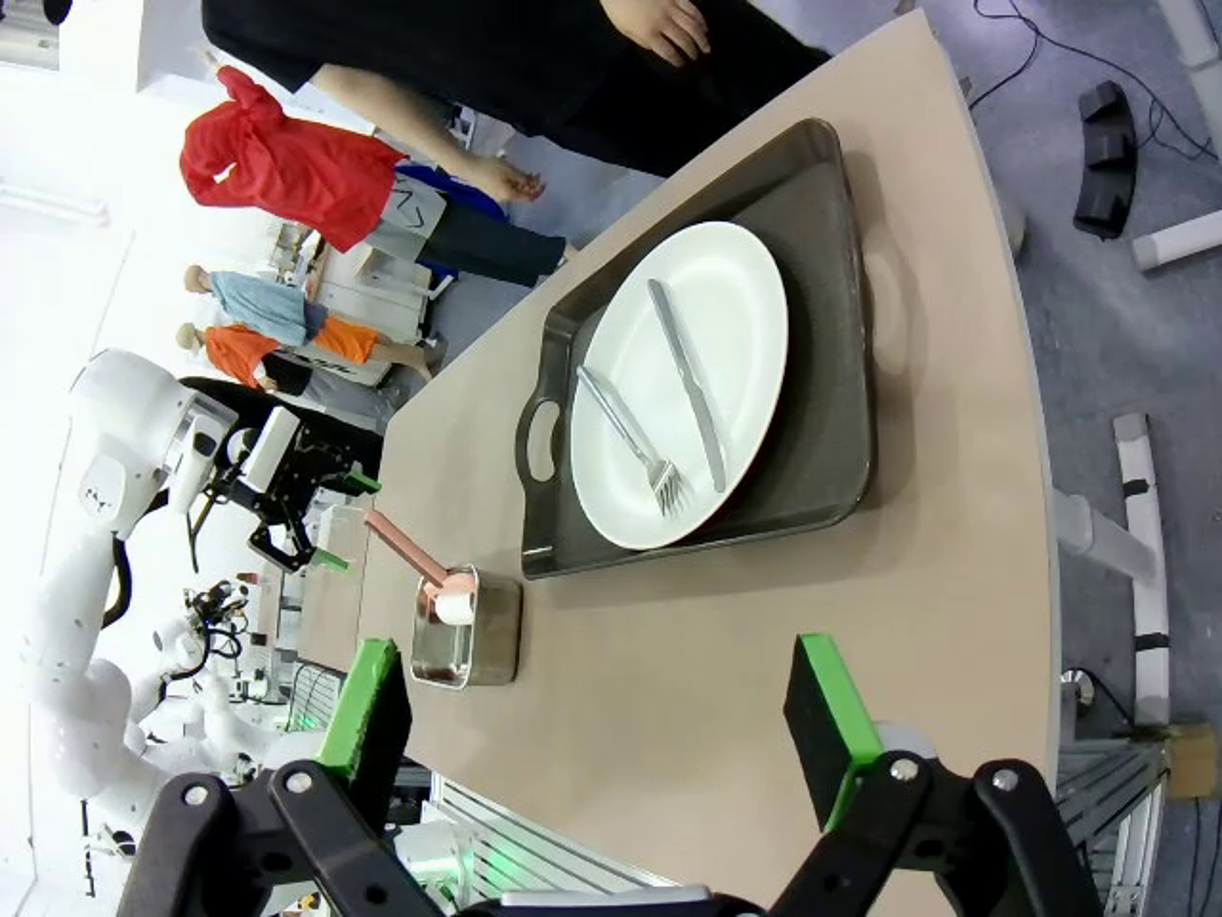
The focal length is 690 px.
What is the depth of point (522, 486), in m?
0.679
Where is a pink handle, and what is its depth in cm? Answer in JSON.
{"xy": [375, 520], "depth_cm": 69.7}
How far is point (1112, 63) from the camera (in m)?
1.002
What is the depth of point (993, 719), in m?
0.277
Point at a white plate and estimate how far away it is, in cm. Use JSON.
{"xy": [718, 276], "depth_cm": 50.4}
